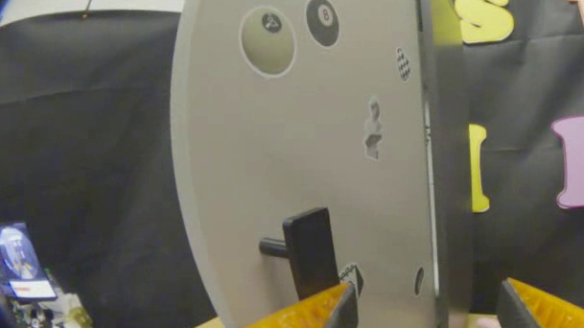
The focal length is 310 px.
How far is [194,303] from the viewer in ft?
4.193

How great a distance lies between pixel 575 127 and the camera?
58.7cm

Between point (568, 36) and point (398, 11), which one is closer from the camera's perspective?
point (398, 11)

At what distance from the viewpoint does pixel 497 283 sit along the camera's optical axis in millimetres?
756

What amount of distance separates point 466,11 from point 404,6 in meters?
0.655

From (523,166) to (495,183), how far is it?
102mm

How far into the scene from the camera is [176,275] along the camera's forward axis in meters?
1.273

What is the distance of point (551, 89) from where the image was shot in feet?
2.064

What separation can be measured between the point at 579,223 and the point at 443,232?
606 millimetres

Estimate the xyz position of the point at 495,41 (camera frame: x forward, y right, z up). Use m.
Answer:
(0.728, 0.564, 0.440)

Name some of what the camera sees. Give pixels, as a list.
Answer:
- shoe cabinet door (302, 181)

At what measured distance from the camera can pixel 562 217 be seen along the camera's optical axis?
62.5cm

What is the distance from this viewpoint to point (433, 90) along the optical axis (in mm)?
393

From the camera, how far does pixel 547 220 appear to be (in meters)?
0.656

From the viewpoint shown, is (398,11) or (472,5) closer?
(398,11)

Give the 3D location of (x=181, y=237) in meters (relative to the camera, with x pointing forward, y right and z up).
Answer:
(1.311, -0.516, -0.347)

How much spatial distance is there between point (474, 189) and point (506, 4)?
696mm

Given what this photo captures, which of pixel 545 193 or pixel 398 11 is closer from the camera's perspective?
pixel 398 11
